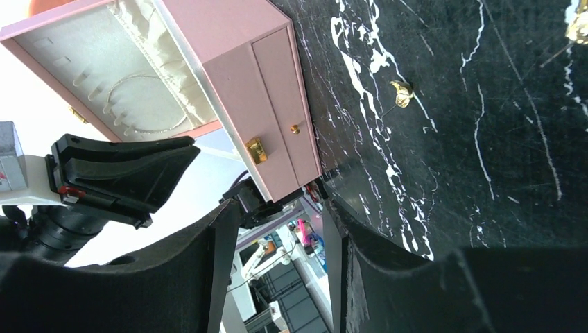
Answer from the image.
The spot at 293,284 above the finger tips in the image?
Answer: no
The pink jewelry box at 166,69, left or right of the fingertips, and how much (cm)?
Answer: left: 16.0 cm
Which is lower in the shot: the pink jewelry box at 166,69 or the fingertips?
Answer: the fingertips
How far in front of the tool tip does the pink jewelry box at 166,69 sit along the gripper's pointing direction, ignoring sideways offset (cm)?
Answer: approx. 27.8 cm
